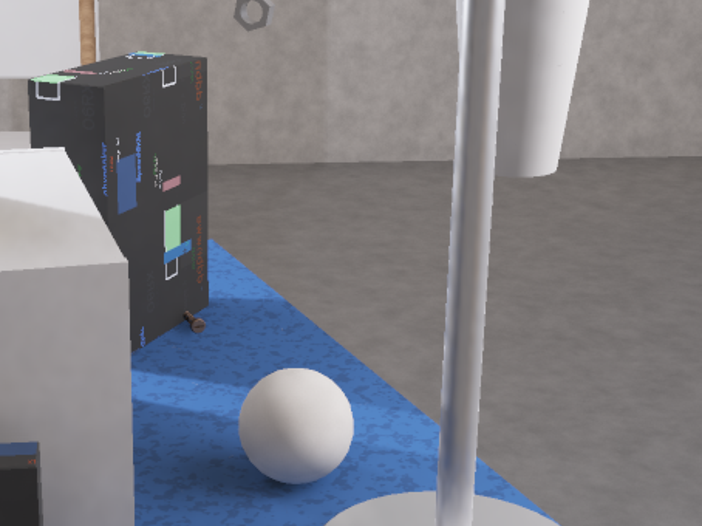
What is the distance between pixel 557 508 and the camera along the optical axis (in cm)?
202.2

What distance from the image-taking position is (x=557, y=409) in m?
2.38

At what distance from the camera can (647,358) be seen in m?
2.64

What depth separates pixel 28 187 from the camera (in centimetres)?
73.1

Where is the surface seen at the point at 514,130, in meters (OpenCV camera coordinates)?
(0.083, -0.068, 0.675)

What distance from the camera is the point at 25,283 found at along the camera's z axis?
1.938 ft

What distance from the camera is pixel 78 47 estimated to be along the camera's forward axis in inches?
91.25

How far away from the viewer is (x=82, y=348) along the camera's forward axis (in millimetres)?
609

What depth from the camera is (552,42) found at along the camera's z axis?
65.9 centimetres

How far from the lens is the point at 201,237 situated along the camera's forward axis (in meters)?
1.02
